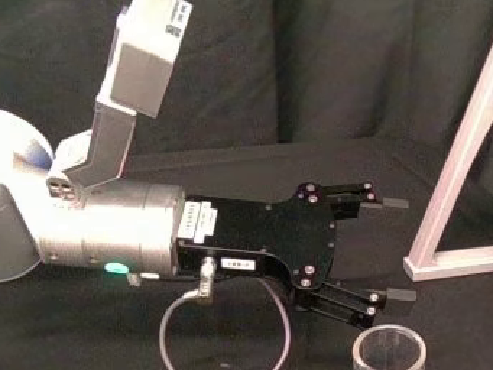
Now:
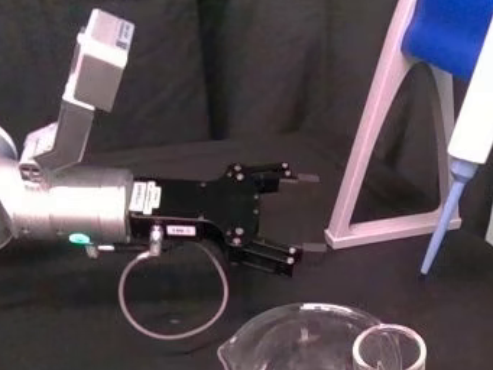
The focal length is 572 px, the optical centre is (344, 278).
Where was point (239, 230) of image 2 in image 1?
[309, 269]
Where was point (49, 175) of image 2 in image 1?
[83, 192]
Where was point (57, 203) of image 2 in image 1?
[91, 225]
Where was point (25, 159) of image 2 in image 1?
[54, 172]
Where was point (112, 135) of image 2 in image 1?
[170, 134]
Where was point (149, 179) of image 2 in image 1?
[204, 199]
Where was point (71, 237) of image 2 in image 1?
[107, 266]
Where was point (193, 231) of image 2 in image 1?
[252, 266]
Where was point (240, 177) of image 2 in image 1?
[313, 199]
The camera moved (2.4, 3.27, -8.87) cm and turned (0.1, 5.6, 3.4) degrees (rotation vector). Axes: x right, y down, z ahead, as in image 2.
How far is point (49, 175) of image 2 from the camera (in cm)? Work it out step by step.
In image 1: (83, 192)
Lens distortion: small
Corrected for the turn = (83, 192) rotated by (-0.1, -5.6, -3.4) degrees = (7, 207)
Shift in x = 7 - 49 = -42 px
Pixels from centre = 7 - 344 = -337 px
Depth = (focal length × move right - pixels from centre × move ahead) / shift = (572 × 2.4 - (-337) × (-8.87)) / (-42) = (1372.8 - 2989.19) / (-42) = -1616.39 / (-42) = 38.5 cm
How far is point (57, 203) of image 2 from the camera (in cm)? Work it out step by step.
In image 1: (91, 225)
Lens distortion: small
Corrected for the turn = (91, 225) rotated by (-0.1, -5.6, -3.4) degrees = (18, 241)
Shift in x = 18 - 57 = -39 px
Pixels from centre = 18 - 344 = -326 px
Depth = (focal length × move right - pixels from centre × move ahead) / shift = (572 × 2.4 - (-326) × (-8.87)) / (-39) = (1372.8 - 2891.62) / (-39) = -1518.82 / (-39) = 38.9 cm
